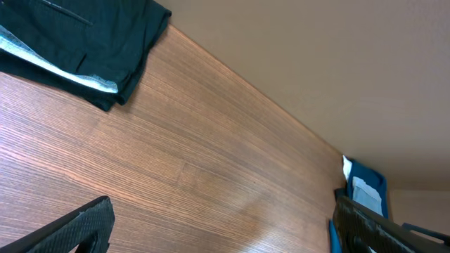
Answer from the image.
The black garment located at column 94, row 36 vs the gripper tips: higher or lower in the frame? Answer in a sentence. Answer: The black garment located at column 94, row 36 is higher in the frame.
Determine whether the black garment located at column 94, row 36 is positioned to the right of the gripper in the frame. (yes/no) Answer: No
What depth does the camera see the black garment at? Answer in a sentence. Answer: I'd estimate 365 millimetres.
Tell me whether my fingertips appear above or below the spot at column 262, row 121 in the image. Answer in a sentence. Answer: The fingertips appear below the spot at column 262, row 121 in the image.
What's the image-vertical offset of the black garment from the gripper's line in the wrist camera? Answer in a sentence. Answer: Move 43 millimetres up.
